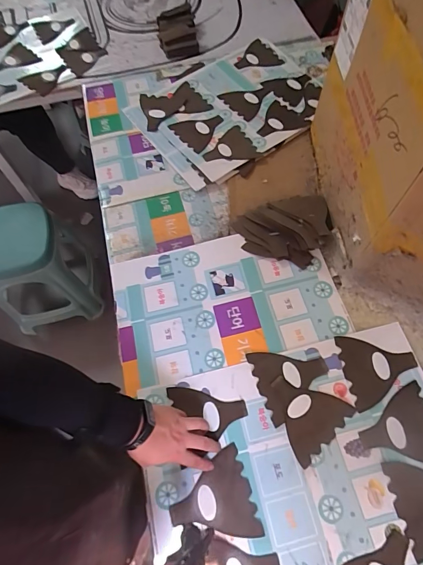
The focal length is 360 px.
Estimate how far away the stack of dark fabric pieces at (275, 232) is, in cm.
79.5
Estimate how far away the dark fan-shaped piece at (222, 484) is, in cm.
58.7
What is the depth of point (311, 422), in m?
0.639
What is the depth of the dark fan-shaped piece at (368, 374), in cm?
66.8
